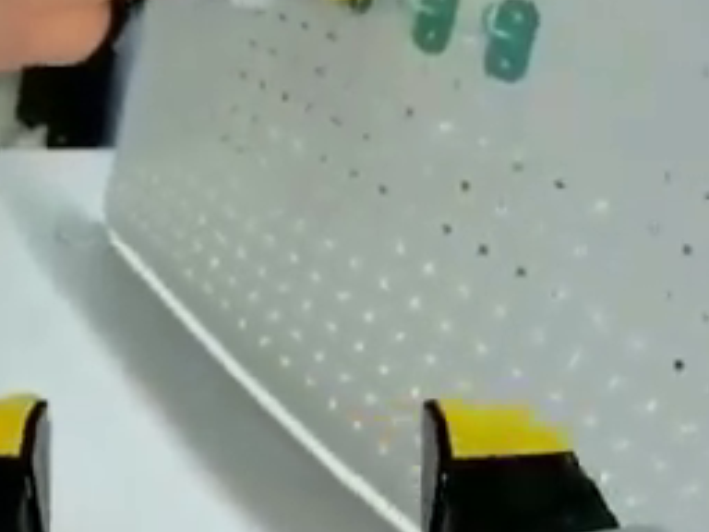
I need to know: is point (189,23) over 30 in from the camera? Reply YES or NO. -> NO
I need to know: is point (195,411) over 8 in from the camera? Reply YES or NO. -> YES
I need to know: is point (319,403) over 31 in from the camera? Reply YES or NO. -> NO
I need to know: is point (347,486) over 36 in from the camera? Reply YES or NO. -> NO
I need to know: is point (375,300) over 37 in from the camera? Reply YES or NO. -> NO
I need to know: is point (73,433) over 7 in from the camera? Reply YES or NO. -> YES
